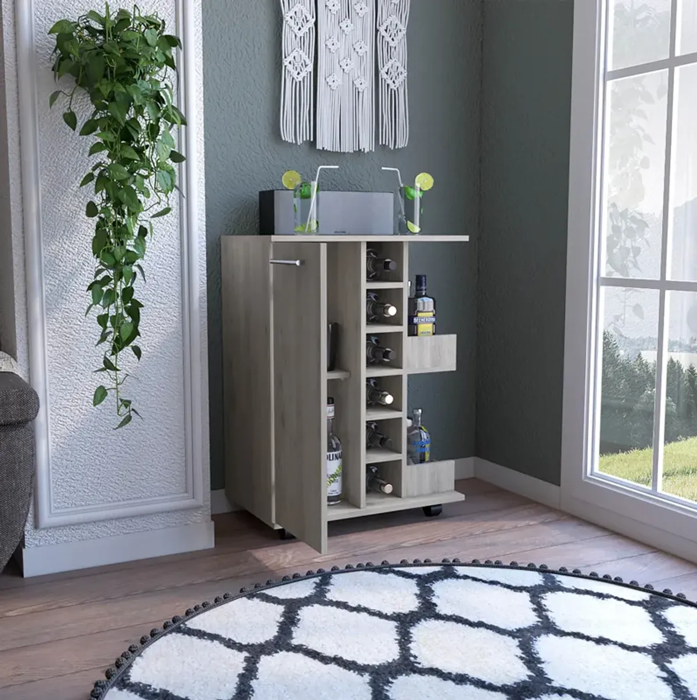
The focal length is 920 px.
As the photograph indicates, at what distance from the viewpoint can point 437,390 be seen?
10.8 ft

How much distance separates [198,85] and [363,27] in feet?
2.34

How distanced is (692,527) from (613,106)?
1.23m

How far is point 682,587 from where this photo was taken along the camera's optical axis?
7.64ft

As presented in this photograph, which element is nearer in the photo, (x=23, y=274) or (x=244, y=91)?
(x=23, y=274)

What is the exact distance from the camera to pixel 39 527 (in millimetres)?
2426

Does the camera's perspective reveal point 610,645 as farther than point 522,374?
No

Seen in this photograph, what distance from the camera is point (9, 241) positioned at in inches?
94.6

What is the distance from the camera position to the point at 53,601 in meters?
2.28

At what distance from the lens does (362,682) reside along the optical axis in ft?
5.90

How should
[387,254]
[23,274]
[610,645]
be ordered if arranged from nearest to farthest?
[610,645], [23,274], [387,254]

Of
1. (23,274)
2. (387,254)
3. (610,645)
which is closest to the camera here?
(610,645)

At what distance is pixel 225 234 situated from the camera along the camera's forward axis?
2873 mm

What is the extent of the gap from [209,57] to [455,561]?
1.65 m

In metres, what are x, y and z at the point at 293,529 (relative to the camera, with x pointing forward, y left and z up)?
(2.53, 0.15, -0.49)

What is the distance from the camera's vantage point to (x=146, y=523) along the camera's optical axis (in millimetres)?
2570

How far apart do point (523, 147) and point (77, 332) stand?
159cm

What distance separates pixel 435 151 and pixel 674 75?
2.98 ft

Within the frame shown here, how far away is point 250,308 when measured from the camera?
2.68 m

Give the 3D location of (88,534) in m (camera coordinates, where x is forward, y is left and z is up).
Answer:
(2.50, 0.71, -0.50)

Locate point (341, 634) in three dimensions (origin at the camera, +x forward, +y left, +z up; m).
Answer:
(2.01, 0.01, -0.62)

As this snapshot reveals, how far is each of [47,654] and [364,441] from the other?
3.43 ft
